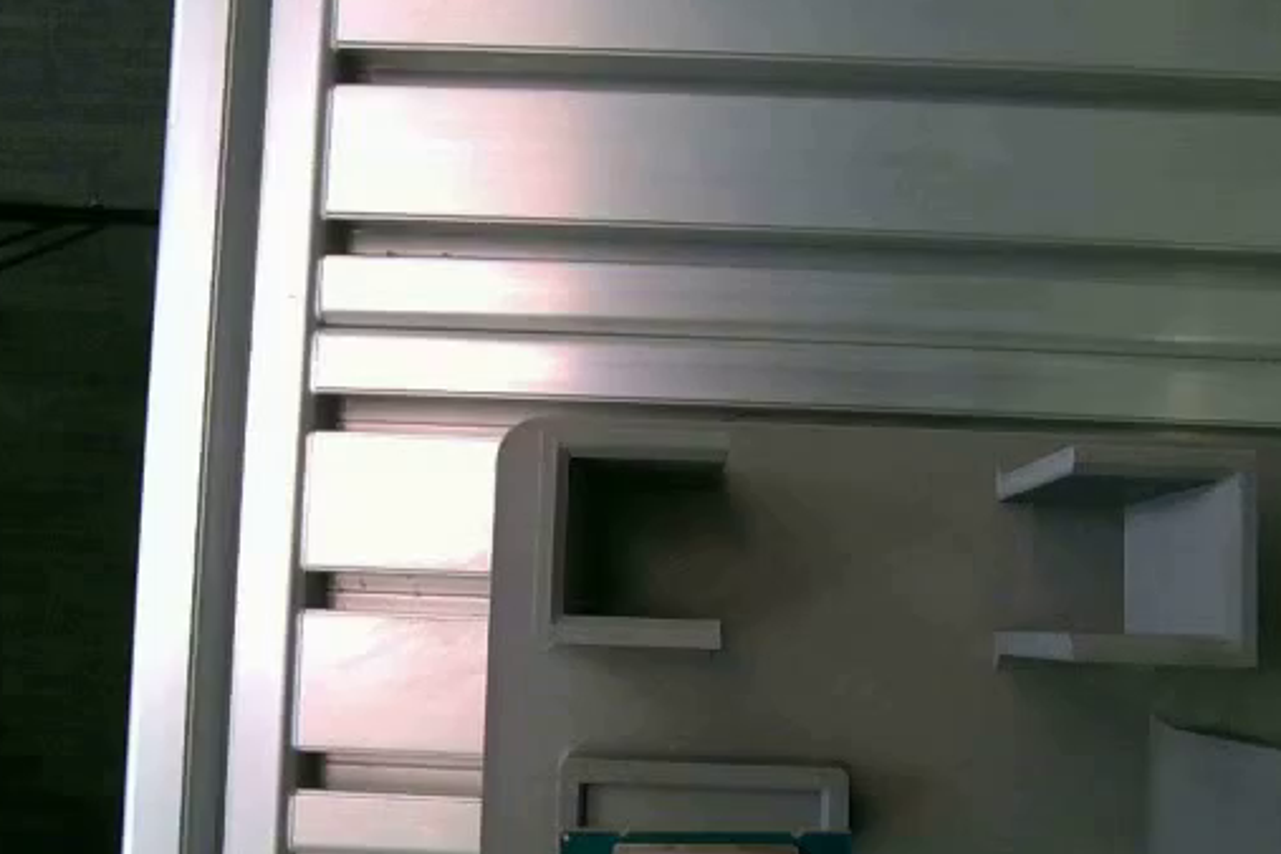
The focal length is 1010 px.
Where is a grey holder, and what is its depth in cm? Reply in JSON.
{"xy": [1145, 529], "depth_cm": 20.4}
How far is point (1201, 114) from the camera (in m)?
0.224
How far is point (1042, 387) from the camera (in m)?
0.222
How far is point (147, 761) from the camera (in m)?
0.221
